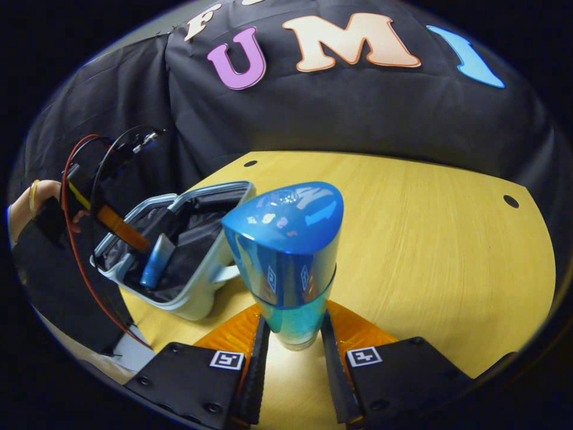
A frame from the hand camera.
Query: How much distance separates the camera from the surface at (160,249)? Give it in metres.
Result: 0.308 metres
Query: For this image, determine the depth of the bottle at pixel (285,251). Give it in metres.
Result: 0.053 metres
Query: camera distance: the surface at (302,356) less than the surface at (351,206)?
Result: yes
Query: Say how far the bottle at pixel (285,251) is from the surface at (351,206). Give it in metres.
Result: 0.339 metres
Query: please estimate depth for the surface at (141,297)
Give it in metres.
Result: 0.184 metres
